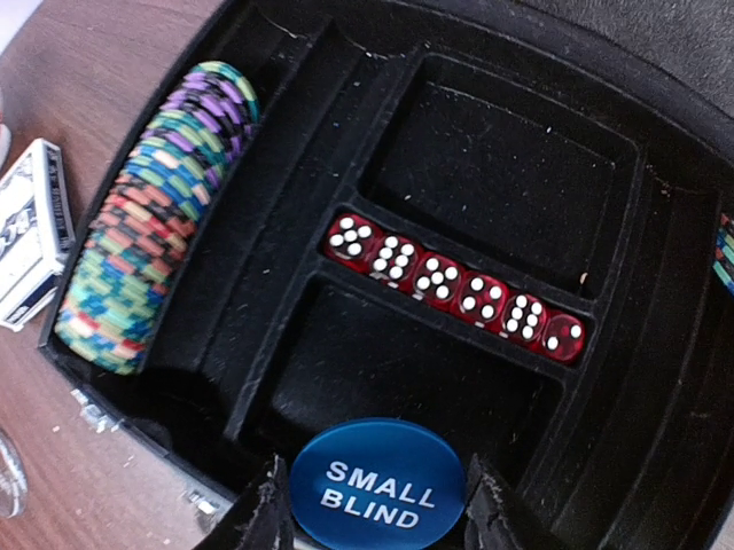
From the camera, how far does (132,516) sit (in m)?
0.141

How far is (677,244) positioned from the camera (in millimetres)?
124

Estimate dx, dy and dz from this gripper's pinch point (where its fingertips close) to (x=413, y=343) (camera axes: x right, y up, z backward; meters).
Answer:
(0.013, 0.029, -0.044)

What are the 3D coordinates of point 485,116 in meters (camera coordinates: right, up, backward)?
(0.047, 0.065, -0.149)

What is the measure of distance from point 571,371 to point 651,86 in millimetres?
116

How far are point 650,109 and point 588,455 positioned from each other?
134mm

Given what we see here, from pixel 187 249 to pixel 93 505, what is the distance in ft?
0.508

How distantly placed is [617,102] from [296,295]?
140 mm

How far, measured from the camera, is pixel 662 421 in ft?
0.356

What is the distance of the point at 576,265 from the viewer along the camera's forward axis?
0.136 metres

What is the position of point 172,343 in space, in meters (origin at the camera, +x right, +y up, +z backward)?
(-0.077, -0.027, -0.135)

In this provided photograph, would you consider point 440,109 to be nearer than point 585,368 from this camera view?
No

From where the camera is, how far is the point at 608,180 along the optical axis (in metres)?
0.137

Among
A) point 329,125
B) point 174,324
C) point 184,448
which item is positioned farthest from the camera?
point 329,125

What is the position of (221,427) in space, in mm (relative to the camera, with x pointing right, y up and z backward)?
(-58, -60, -133)

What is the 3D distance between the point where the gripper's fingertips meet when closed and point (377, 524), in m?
0.013

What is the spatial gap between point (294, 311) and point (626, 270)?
0.401ft

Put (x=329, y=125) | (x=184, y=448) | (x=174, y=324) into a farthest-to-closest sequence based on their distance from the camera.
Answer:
1. (x=329, y=125)
2. (x=174, y=324)
3. (x=184, y=448)

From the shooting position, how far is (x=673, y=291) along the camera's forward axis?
0.392ft

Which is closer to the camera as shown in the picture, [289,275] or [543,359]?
[543,359]

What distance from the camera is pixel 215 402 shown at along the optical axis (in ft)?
0.459

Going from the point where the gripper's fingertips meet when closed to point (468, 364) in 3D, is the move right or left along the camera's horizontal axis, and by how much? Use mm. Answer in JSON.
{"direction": "right", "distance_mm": 33}

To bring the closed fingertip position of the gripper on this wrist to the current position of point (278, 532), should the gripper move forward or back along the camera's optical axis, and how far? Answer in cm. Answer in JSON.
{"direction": "back", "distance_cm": 2.3}

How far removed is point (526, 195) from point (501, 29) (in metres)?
0.067

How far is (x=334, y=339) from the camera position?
139 mm

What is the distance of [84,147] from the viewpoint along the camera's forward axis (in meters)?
0.176

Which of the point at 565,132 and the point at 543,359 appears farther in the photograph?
the point at 565,132
